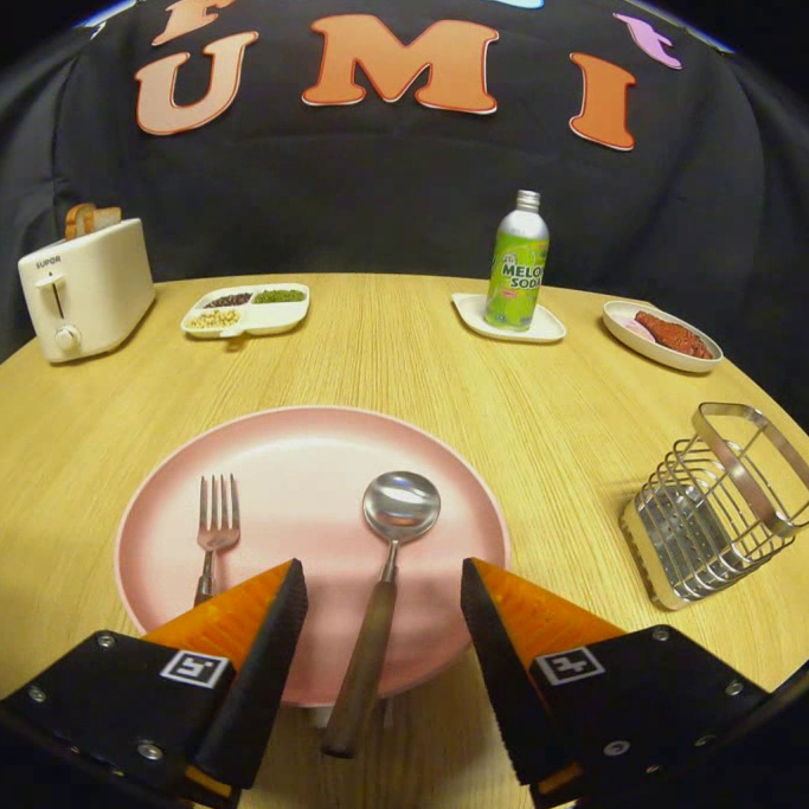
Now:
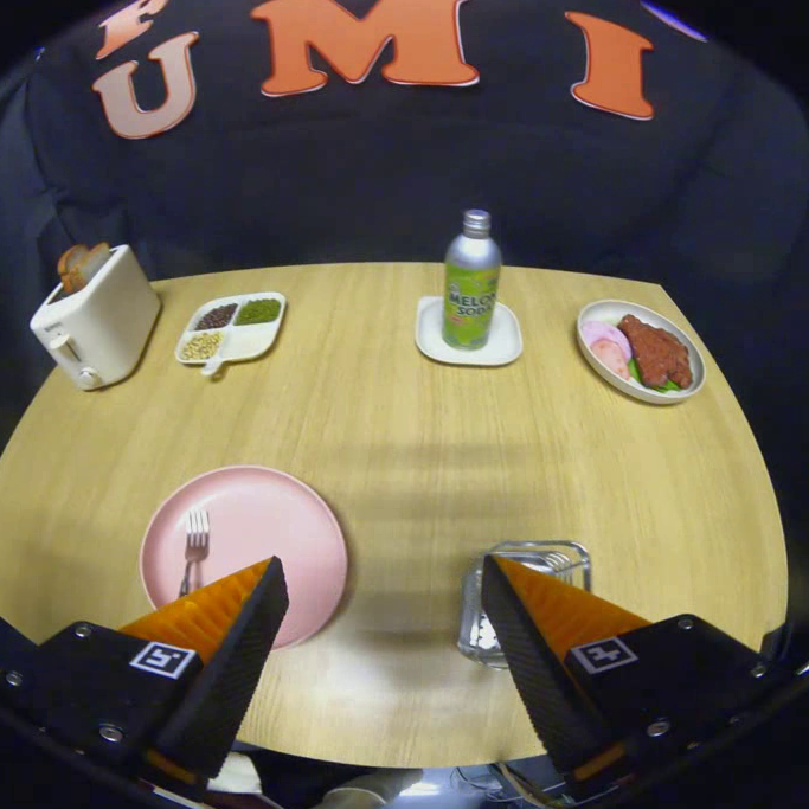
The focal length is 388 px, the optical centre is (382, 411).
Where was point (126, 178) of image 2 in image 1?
[133, 176]
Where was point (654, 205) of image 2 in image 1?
[638, 227]
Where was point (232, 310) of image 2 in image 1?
[246, 297]
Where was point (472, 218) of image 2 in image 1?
[525, 193]
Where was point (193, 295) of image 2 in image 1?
[195, 289]
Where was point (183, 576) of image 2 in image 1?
[199, 567]
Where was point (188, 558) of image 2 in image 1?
[206, 547]
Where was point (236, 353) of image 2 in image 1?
[259, 324]
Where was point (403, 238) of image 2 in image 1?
[416, 255]
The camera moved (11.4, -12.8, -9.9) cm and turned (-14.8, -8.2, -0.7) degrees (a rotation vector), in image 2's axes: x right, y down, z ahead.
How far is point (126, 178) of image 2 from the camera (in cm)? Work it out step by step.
Match in image 1: (133, 176)
Lens distortion: too large to triangulate
Depth by eye ~ 55.2 cm
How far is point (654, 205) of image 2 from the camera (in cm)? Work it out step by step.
Match in image 1: (638, 227)
Lens distortion: too large to triangulate
Depth by eye ~ 47.3 cm
